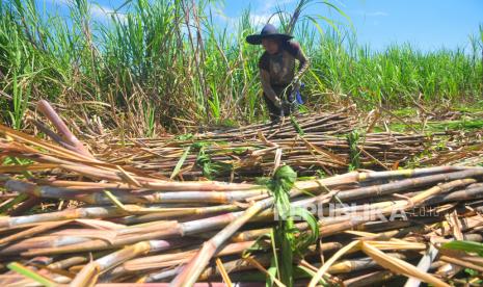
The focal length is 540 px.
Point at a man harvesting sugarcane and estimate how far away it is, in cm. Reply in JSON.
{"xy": [279, 71], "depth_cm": 472.2}
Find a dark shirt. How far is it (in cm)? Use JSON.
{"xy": [280, 63], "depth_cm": 470.5}
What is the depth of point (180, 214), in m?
2.16
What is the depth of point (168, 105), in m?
4.63
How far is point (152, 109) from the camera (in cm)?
432.6
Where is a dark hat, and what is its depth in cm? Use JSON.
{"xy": [266, 34], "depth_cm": 453.8}
